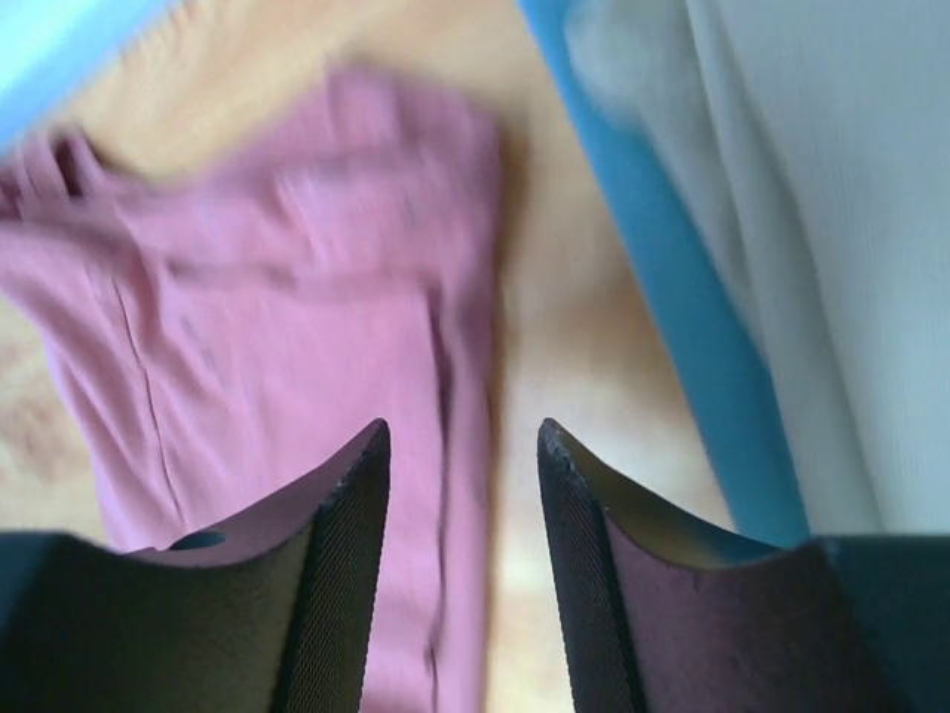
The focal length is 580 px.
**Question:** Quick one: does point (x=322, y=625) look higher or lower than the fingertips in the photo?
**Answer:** lower

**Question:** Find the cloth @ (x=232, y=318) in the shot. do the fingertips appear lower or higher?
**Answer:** lower

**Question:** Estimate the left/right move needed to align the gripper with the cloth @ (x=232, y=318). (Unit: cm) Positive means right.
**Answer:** -9.6

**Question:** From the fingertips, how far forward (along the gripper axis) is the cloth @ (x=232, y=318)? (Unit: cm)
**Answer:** 8.3

